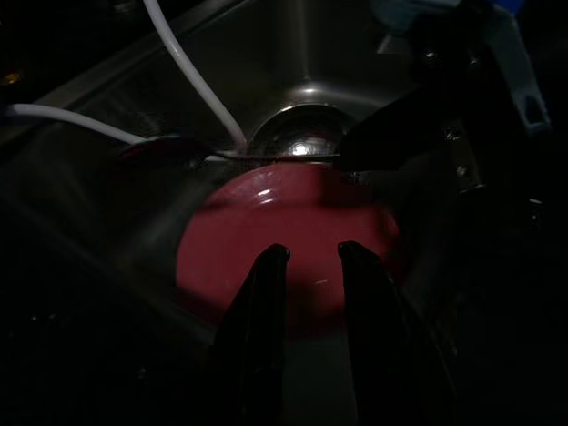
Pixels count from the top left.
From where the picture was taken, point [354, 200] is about 0.376 m away.
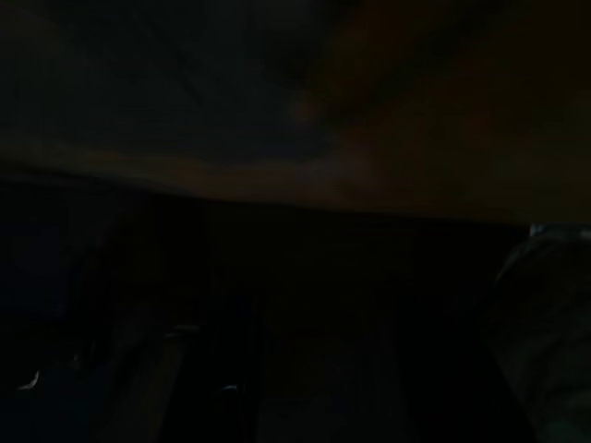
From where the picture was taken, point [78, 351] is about 0.633 m away.
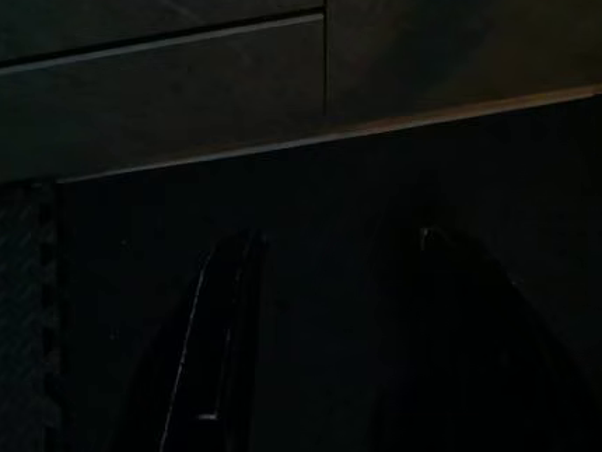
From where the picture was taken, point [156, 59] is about 0.474 m away.
